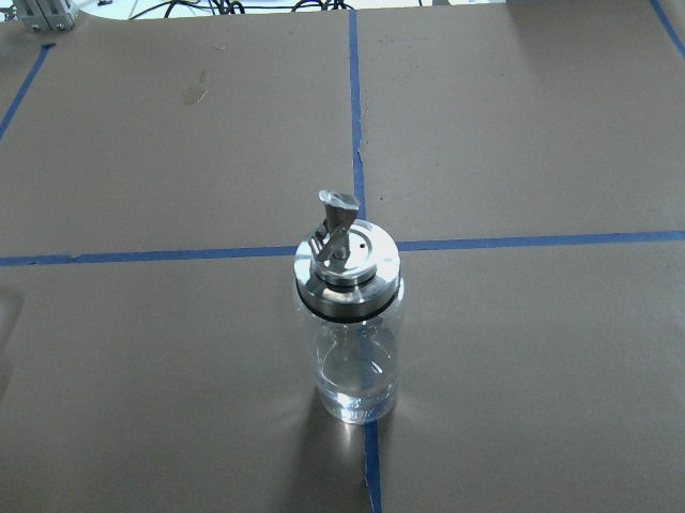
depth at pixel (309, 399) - 0.367 metres
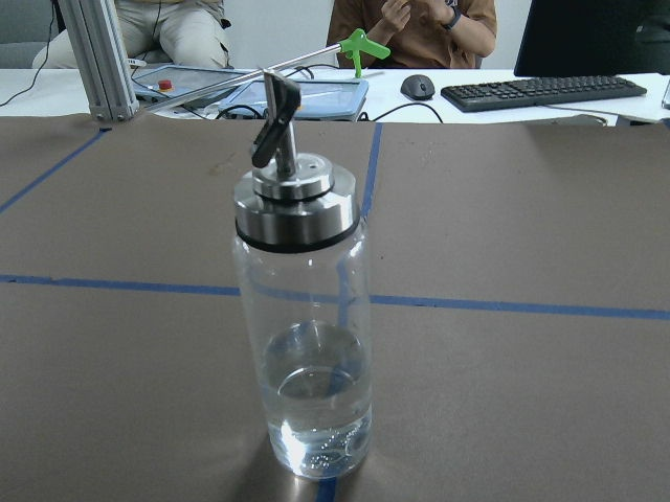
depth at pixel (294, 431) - 0.246 metres
